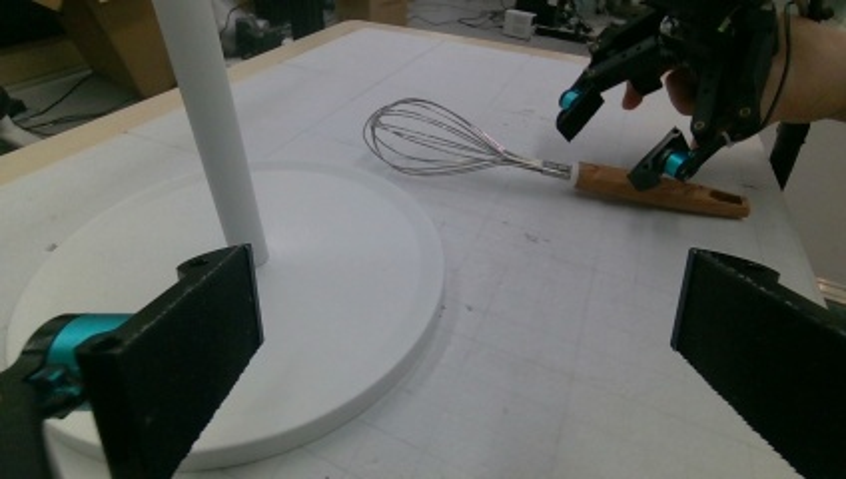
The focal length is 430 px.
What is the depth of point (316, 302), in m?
0.211
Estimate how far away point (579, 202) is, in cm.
31.0
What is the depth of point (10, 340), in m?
0.185
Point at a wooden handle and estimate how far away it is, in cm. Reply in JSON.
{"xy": [685, 196], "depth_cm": 29.6}
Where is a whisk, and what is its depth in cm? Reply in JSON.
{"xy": [422, 136], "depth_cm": 37.7}
